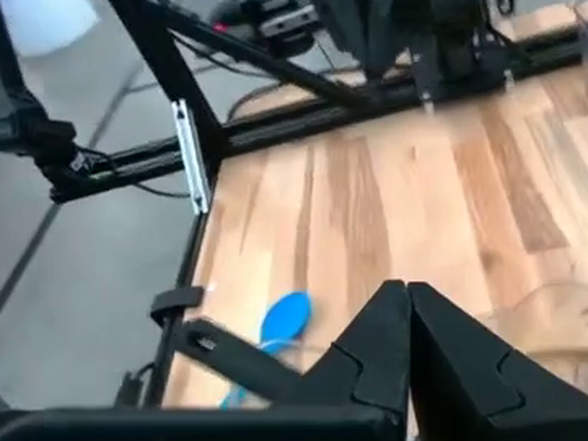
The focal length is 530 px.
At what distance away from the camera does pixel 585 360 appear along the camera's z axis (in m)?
0.390

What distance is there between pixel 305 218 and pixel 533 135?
284mm

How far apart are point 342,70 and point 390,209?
12.93 inches

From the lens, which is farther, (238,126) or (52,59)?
(52,59)

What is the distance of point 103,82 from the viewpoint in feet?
11.332

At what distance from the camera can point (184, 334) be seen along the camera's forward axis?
14.04 inches

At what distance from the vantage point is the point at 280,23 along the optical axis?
854 mm

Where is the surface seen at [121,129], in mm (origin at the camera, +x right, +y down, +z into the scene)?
(-896, -482, 2905)

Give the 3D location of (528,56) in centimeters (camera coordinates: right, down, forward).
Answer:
(31.2, -21.9, 66.8)

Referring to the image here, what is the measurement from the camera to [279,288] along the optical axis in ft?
1.860

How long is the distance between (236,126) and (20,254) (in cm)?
195.7

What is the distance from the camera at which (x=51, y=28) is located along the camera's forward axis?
396.0 cm

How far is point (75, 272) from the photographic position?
2.160 m

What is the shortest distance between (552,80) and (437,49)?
0.154 m

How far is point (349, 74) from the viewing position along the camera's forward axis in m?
0.822

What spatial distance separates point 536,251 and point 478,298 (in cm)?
7.5

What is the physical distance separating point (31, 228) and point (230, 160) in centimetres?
207.7

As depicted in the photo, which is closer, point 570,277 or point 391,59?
point 391,59

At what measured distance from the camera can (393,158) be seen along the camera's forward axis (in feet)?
2.129

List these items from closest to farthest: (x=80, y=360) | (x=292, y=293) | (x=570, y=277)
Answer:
(x=570, y=277) → (x=292, y=293) → (x=80, y=360)

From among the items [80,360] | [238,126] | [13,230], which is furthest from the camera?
[13,230]

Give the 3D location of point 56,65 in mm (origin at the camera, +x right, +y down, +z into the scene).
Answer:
(-1687, -1113, 3994)
